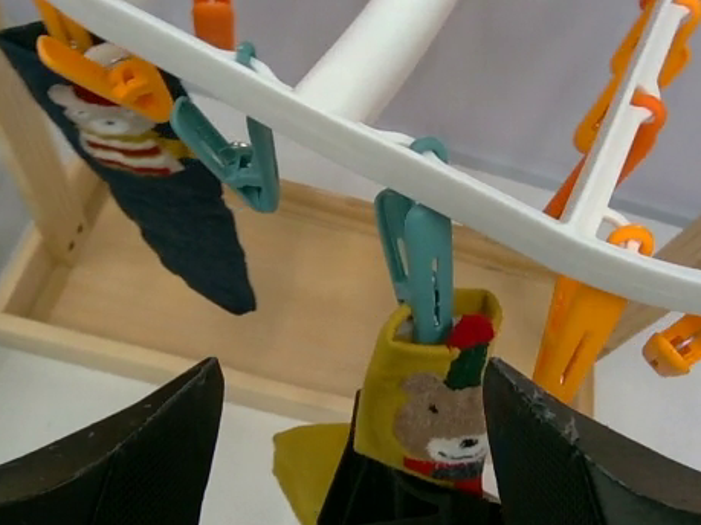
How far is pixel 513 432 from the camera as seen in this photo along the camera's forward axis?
115 mm

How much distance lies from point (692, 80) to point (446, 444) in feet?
1.930

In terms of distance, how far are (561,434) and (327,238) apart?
23.11 inches

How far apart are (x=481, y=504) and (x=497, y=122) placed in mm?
592

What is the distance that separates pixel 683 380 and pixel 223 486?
0.512m

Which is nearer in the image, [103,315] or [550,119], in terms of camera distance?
[103,315]

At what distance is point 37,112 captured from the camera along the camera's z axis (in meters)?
0.467

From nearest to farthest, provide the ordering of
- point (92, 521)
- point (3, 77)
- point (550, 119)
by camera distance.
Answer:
point (92, 521), point (3, 77), point (550, 119)

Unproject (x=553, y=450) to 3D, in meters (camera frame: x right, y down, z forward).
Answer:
(0.032, 0.030, 0.093)

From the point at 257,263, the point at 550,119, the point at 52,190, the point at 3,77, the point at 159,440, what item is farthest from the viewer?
the point at 550,119

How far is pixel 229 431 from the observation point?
557 millimetres

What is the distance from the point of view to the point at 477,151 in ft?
2.567

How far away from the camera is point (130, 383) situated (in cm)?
56.6

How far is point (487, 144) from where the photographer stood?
2.523 feet

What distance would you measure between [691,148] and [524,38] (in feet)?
0.834

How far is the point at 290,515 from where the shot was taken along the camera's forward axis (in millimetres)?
528

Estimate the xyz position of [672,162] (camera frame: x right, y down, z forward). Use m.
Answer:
(0.398, -0.123, 0.729)

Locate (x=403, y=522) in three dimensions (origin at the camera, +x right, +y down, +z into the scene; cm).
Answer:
(2.1, 10.2, 23.0)

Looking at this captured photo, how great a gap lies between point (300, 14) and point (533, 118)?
0.297 meters

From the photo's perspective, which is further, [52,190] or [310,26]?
[310,26]

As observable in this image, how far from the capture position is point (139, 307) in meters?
0.601

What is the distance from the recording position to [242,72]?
155mm

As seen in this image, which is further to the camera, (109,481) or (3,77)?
(3,77)
